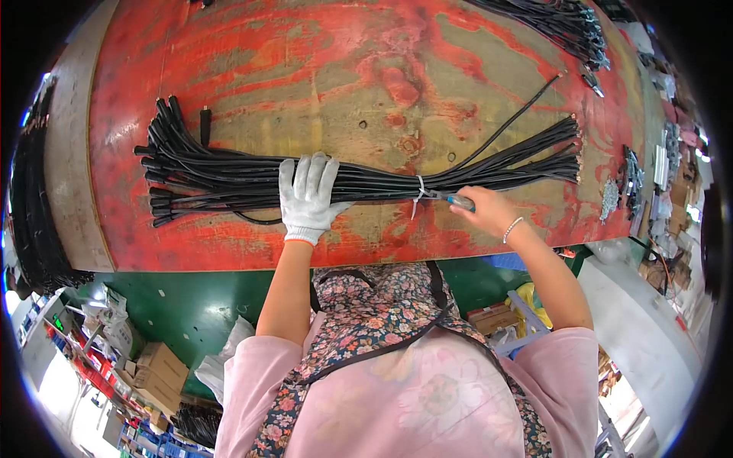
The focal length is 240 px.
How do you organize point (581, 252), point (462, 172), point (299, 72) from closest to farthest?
point (299, 72) → point (462, 172) → point (581, 252)

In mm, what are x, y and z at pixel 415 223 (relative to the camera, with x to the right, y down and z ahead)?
(112, -40, 492)

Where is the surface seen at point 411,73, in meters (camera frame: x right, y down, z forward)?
(0.095, -0.327, 0.359)

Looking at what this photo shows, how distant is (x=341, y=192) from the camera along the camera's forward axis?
416mm

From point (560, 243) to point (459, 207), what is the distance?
549 mm

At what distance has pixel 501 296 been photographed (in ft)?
5.401

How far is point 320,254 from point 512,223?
15.03 inches

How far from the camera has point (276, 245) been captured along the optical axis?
482mm

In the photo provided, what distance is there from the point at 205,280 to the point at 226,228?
1.150m

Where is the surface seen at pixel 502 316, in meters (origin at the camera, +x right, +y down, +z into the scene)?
(1.081, 0.575, 1.509)

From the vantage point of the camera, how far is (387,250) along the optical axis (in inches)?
20.12

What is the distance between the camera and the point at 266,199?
1.399ft

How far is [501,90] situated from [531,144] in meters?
0.159

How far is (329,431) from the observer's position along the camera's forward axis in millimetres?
134

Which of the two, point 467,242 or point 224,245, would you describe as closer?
point 224,245

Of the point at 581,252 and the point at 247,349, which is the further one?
the point at 581,252

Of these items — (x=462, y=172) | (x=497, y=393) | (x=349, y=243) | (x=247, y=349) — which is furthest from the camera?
(x=349, y=243)

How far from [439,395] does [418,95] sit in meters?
0.470

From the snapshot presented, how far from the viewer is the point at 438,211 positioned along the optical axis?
1.607 ft

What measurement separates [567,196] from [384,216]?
23.47 inches

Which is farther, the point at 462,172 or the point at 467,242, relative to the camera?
the point at 467,242

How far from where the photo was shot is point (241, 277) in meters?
1.399

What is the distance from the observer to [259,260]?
490 mm
